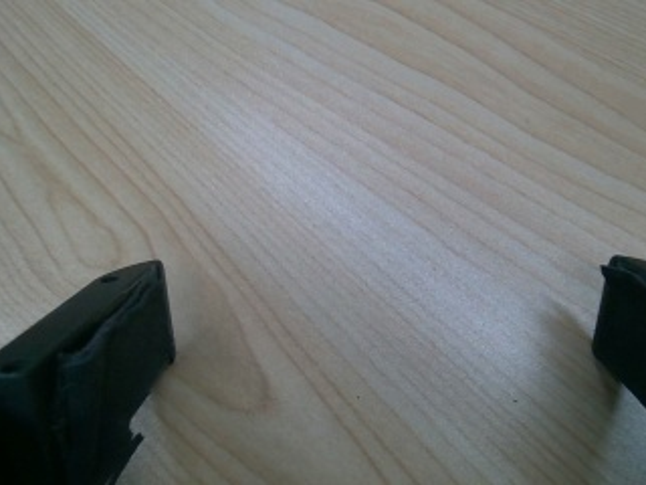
In terms of depth, which comes first from the camera: pixel (307, 411) or pixel (614, 77)? Reply in plain English.
Pretty sure it's pixel (307, 411).
Work out how far pixel (87, 389) is from the camera's viewpoint. Reply in plain English.
About 59 mm.
distance pixel (352, 98) and pixel (614, 77)
Reply in plain English.
My estimate is 80 mm.
Checking: how far is pixel (192, 231) from pixel (307, 411)? Reply in plain English.
Approximately 52 mm.
Which one is closer up, pixel (352, 98) or pixel (428, 425)? Reply in plain English.
Pixel (428, 425), I think.
Is the camera closer to pixel (180, 77) than to pixel (192, 231)? (Y/N)
N
